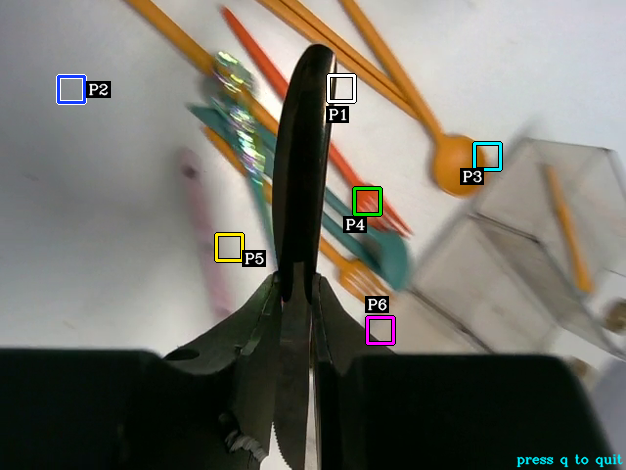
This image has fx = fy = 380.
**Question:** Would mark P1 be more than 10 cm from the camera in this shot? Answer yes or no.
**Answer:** Yes.

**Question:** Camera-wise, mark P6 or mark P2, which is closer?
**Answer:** Mark P2.

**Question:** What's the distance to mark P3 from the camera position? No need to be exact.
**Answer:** About 30 cm.

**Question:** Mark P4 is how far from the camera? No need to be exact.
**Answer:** About 26 cm.

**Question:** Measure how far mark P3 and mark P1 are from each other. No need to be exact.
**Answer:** About 14 cm.

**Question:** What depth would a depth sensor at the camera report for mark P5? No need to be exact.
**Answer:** About 24 cm.

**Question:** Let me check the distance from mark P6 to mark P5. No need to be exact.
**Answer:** About 15 cm.

